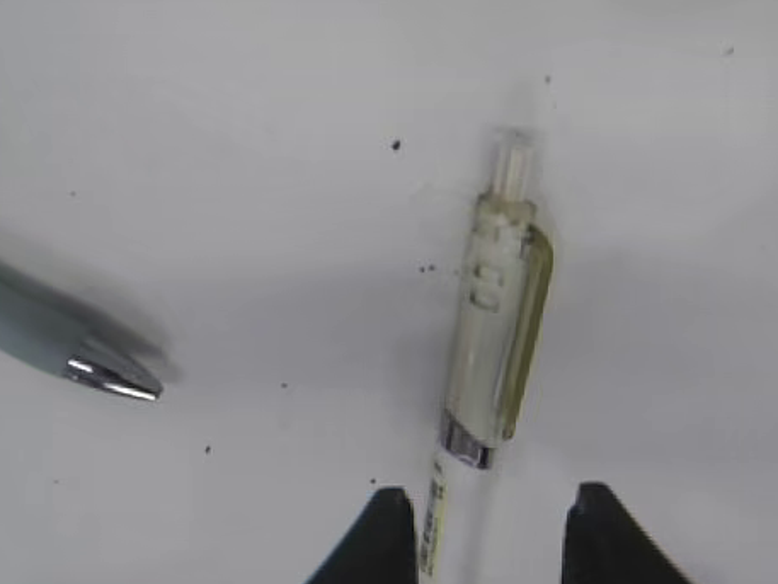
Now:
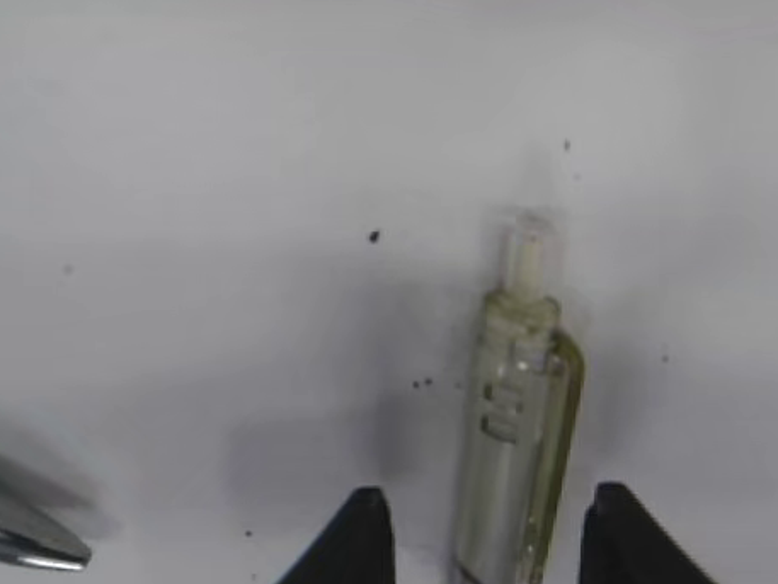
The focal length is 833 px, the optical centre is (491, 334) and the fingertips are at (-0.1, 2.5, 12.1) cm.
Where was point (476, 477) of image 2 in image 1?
[464, 340]
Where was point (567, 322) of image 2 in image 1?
[541, 220]
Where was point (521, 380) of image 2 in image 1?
[503, 262]
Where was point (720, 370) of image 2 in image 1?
[661, 268]
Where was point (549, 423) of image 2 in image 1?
[524, 301]
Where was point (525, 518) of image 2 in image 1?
[501, 376]
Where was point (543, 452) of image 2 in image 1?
[519, 325]
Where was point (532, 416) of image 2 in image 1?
[510, 291]
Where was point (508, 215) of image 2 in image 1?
[498, 132]
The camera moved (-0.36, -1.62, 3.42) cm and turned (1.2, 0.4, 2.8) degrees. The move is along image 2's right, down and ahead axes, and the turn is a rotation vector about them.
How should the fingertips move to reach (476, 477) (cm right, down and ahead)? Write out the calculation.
Same point in image 1: (464, 340)
Lens distortion: small
Without the rotation = (464, 340) rotated by (-1.2, -0.4, -2.8) degrees = (459, 359)
Parallax in y = 359 − 477 = -118 px
Pixels from centre = 359 − 334 = 25 px
Depth = (focal length × move down − pixels from centre × move ahead) ÷ parallax = (833 × (-1.62) − 25 × 3.42) ÷ (-118) = (-1349.46 − 85.5) ÷ (-118) = -1434.96 ÷ (-118) = 12.2 cm
Right of the camera = (x − centre x) × depth ÷ focal length = (476 − 491) × 12.2 ÷ 833 = -0.2 cm
Down from the camera = (y − centre y) × depth ÷ focal length = (477 − 334) × 12.2 ÷ 833 = 2.1 cm
Offset = (right, down, depth) − fingertips = (-0.2, 2.1, 12.2) − (-0.1, 2.5, 12.1) = (-0.1, -0.4, 0.1) cm
If I closed now, would that point be between the fingertips? yes
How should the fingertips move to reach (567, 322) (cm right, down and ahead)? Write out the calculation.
Same point in image 1: (541, 220)
Lens distortion: small
Without the rotation = (541, 220) rotated by (-1.2, -0.4, -2.8) degrees = (530, 236)
Parallax in y = 236 − 322 = -86 px
Pixels from centre = 236 − 334 = -98 px
Depth = (focal length × move down − pixels from centre × move ahead) ÷ parallax = (833 × (-1.62) − (-98) × 3.42) ÷ (-86) = (-1349.46 − (-335.16)) ÷ (-86) = -1014.3 ÷ (-86) = 11.8 cm
Right of the camera = (x − centre x) × depth ÷ focal length = (567 − 491) × 11.8 ÷ 833 = 1.1 cm
Down from the camera = (y − centre y) × depth ÷ focal length = (322 − 334) × 11.8 ÷ 833 = -0.2 cm
Offset = (right, down, depth) − fingertips = (1.1, -0.2, 11.8) − (-0.1, 2.5, 12.1) = (1.2, -2.7, -0.3) cm
If I closed now, would that point be between the fingertips? no
